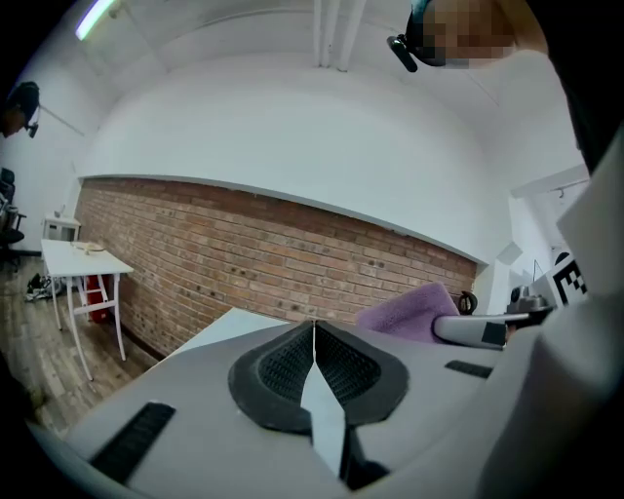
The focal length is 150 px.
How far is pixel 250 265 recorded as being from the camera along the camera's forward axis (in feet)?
2.571

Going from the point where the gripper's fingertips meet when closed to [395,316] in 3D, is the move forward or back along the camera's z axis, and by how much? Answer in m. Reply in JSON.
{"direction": "forward", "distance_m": 0.041}

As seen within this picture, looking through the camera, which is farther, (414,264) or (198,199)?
(414,264)

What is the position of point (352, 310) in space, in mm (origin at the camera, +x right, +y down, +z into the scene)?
(238, 369, 823)

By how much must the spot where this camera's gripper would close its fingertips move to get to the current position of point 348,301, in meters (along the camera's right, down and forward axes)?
(0.204, 0.260, 0.715)

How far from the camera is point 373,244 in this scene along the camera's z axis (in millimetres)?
868

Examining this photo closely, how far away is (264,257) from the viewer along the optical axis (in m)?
0.795

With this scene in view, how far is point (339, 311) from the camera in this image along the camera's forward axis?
815mm

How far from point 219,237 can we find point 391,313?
89.7cm

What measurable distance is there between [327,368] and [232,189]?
38.24 inches

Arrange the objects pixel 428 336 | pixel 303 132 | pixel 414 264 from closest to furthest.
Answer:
pixel 428 336
pixel 303 132
pixel 414 264

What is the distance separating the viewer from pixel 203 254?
757mm

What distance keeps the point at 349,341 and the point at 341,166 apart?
0.833 meters

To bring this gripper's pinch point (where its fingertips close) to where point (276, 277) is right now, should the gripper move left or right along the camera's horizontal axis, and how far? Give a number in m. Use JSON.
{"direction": "left", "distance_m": 0.207}

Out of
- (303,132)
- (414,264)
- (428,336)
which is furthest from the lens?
(414,264)

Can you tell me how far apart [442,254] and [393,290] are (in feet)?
1.773

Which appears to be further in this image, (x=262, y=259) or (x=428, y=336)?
(x=262, y=259)

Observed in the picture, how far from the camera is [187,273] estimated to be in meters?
0.736

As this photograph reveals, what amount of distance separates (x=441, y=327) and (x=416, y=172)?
1024 mm

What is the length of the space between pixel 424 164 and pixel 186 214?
1.620 m

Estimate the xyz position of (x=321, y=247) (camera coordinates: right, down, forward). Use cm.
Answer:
(5.0, -0.8, 83.3)

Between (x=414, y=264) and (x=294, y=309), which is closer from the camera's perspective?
(x=294, y=309)

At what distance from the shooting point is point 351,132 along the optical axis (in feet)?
2.456

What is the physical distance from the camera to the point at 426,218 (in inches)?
30.37

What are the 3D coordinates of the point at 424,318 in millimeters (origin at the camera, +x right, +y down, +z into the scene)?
(135, 84, 142)

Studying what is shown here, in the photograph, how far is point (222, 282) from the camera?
0.759m

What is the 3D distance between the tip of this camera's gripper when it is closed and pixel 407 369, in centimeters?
7.3
